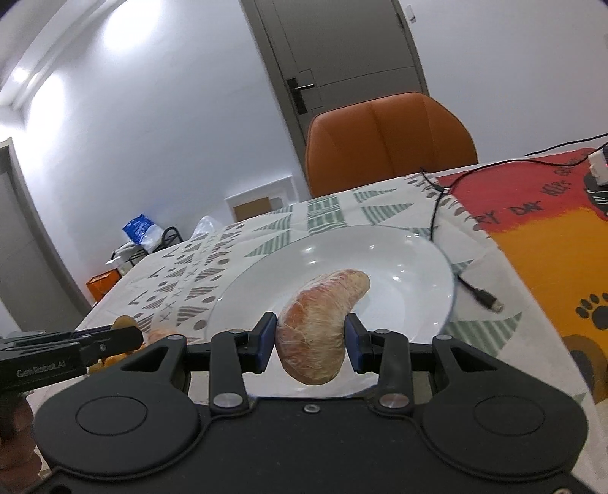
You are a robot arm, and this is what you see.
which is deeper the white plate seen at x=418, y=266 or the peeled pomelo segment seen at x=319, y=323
The white plate, I'd say.
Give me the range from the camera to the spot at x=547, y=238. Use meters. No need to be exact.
About 0.23 meters.
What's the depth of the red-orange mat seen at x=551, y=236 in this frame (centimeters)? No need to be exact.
Somewhere near 23 centimeters.
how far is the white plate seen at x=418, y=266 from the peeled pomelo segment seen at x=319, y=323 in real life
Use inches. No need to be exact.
Roughly 5 inches in a straight line.
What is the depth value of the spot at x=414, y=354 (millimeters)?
Looks like 87 millimeters.
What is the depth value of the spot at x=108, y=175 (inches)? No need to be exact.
67 inches.
